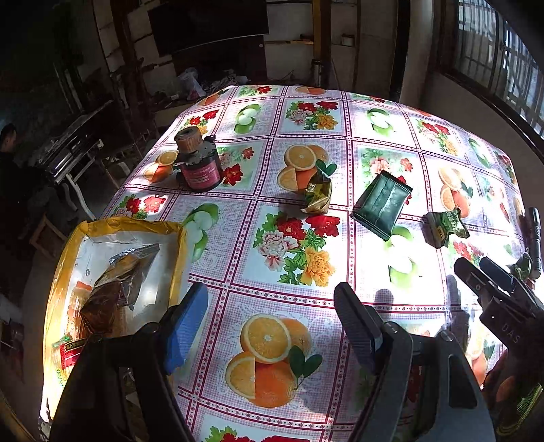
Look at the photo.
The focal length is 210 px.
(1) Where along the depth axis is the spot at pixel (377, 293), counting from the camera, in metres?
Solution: 0.187
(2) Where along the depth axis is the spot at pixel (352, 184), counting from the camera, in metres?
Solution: 0.270
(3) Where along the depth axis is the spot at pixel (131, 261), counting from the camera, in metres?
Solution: 0.194
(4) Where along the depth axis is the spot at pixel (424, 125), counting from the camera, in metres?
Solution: 0.287
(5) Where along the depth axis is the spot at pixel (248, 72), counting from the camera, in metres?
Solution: 1.812
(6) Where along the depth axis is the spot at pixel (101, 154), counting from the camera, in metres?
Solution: 1.138
